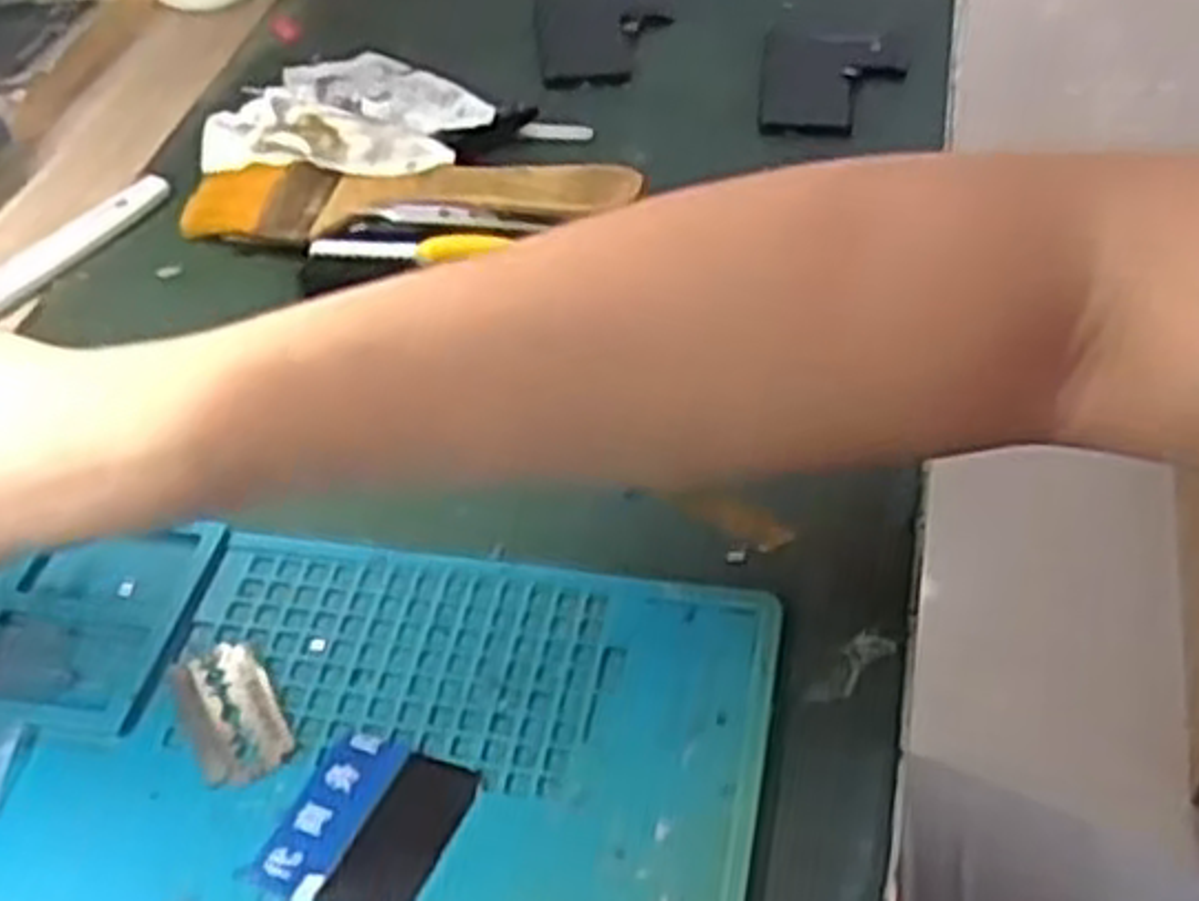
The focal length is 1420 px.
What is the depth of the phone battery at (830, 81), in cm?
59.1
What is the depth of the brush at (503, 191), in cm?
50.9
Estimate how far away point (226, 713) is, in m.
0.361
